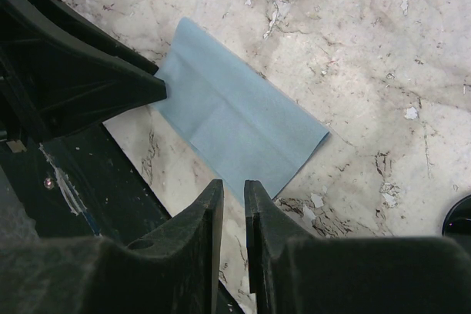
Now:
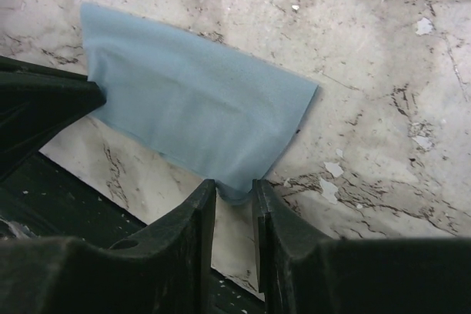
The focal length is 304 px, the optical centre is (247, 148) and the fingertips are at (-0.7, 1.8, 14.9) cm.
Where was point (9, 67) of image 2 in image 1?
[112, 51]
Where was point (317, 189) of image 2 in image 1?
[299, 213]
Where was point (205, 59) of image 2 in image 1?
[252, 89]
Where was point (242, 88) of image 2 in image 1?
[269, 118]
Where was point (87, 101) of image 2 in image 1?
[153, 92]
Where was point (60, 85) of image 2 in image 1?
[140, 75]
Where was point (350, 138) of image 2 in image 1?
[336, 180]
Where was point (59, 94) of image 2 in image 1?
[137, 81]
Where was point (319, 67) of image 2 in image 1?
[327, 120]
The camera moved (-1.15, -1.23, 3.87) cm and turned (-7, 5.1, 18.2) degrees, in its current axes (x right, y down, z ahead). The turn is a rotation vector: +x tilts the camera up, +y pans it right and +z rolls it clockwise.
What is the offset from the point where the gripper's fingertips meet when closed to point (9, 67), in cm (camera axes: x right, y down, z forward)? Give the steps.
In image 1: (112, 51)
Lens distortion: small
Corrected for the turn = (112, 51) rotated by (7, -5.1, -18.2) degrees = (40, 60)
Parallax in x = 40 − 9 = 31 px
Pixels from centre = 40 − 247 = -207 px
Depth = (focal length × move right − pixels from centre × move ahead) / parallax = (304 × (-1.15) − (-207) × 3.87) / 31 = (-349.6 − (-801.09)) / 31 = 451.49 / 31 = 14.6 cm
Right of the camera ≈ -11.6 cm
Down from the camera ≈ -3.9 cm
From the fingertips = (right, down, depth) − fingertips = (-11.6, -3.9, 14.6) − (-0.7, 1.8, 14.9) = (-10.9, -5.7, -0.3) cm
Between the fingers? no
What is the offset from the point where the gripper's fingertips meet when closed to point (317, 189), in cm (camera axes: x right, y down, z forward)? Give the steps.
In image 1: (299, 213)
Lens distortion: small
Corrected for the turn = (299, 213) rotated by (7, -5.1, -18.2) degrees = (283, 160)
Parallax in x = 283 − 317 = -34 px
Pixels from centre = 283 − 247 = 36 px
Depth = (focal length × move right − pixels from centre × move ahead) / parallax = (304 × (-1.15) − 36 × 3.87) / (-34) = (-349.6 − 139.32) / (-34) = -488.92 / (-34) = 14.4 cm
Right of the camera = (x − centre x) × depth / focal length = (317 − 247) × 14.4 / 304 = 3.3 cm
Down from the camera = (y − centre y) × depth / focal length = (189 − 148) × 14.4 / 304 = 1.9 cm
From the fingertips = (right, down, depth) − fingertips = (3.3, 1.9, 14.4) − (-0.7, 1.8, 14.9) = (4.0, 0.1, -0.5) cm
Between the fingers? maybe
